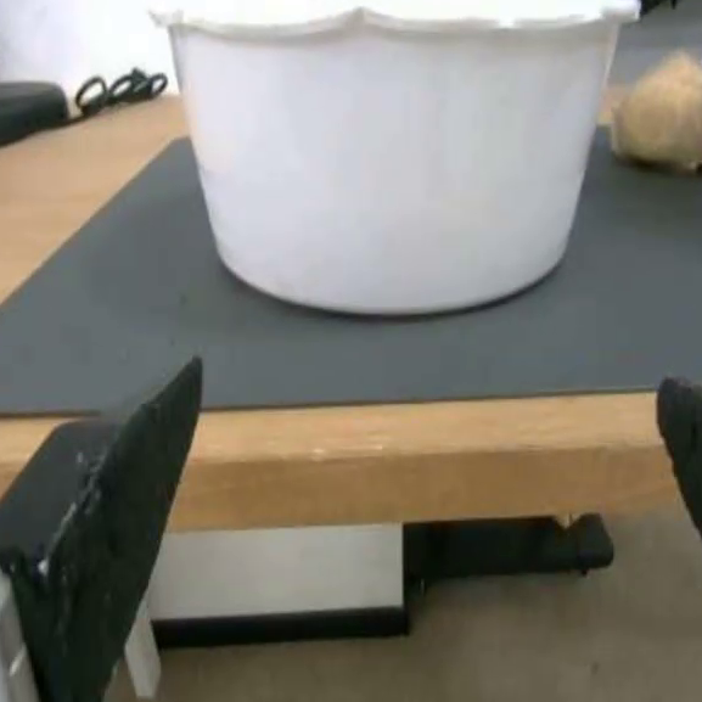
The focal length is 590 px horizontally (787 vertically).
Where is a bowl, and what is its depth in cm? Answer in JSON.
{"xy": [388, 151], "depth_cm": 21.4}
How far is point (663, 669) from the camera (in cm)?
103.9
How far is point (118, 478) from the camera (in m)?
0.093
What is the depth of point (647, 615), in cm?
112.7
